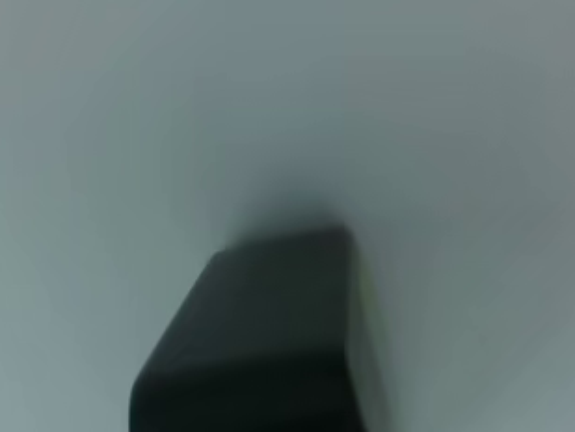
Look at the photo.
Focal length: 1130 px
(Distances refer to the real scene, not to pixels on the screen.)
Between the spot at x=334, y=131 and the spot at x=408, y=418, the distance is 7.0 centimetres.
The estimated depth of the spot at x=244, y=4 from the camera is 25.4 centimetres.
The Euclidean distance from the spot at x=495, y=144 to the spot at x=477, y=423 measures 6.5 centimetres.
